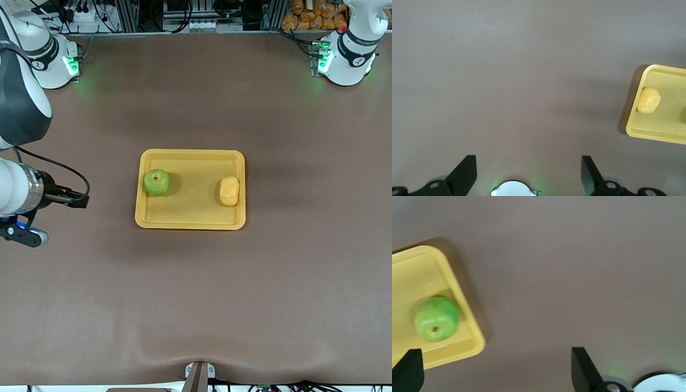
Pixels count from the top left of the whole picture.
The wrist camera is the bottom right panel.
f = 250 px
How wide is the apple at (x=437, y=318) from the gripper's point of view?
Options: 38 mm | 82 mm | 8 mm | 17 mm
82 mm
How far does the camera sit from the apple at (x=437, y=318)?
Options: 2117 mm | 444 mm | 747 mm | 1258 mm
444 mm
